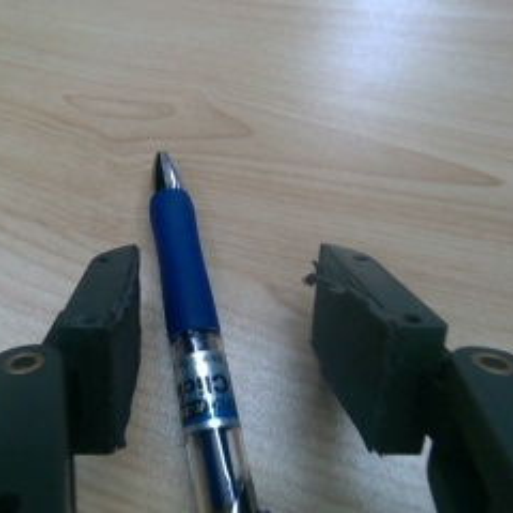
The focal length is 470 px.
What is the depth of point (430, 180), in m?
0.13
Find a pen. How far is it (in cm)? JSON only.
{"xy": [219, 471], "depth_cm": 9.0}
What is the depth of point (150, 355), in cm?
11.0
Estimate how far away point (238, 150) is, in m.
0.14
